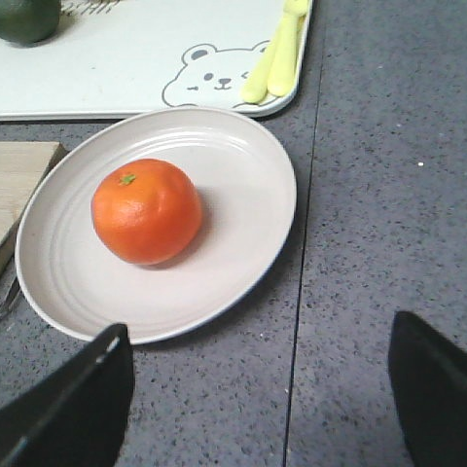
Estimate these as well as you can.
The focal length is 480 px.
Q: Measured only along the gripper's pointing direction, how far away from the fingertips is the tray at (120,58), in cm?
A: 41.9 cm
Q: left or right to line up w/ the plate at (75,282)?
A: Left
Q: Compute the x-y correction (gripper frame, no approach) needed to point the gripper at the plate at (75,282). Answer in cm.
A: 12.9 cm to the left, then 8.4 cm down
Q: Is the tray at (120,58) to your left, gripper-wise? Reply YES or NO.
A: YES
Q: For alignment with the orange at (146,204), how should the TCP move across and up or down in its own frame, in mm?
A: 72 mm to the left, then 23 mm down
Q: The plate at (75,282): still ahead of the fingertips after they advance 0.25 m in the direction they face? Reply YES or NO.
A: NO
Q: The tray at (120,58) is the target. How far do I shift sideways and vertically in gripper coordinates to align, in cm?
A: 14.5 cm to the left, then 5.5 cm up
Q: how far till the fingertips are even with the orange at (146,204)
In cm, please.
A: 18.2 cm
